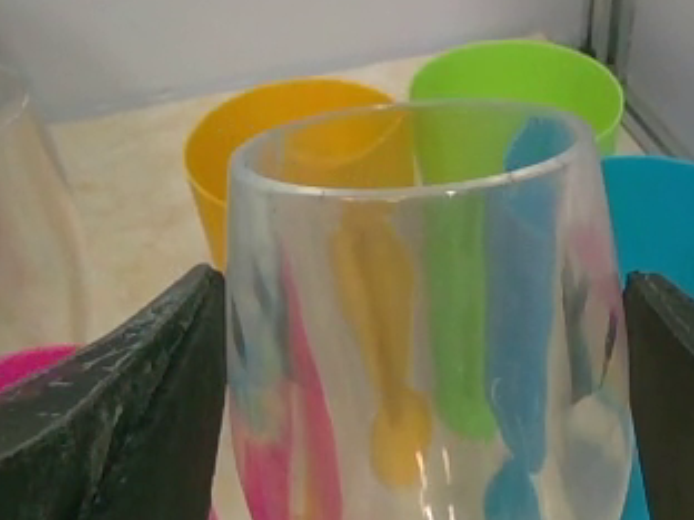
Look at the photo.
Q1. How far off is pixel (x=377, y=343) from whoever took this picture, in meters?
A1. ~0.120 m.

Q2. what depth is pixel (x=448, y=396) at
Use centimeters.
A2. ~12.1 cm.

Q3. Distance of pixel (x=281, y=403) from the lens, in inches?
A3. ~5.0 in.

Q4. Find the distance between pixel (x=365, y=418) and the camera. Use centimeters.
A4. ~12.3 cm.

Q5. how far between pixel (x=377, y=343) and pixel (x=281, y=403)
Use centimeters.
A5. ~1.8 cm.

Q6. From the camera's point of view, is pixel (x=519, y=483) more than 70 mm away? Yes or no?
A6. Yes.

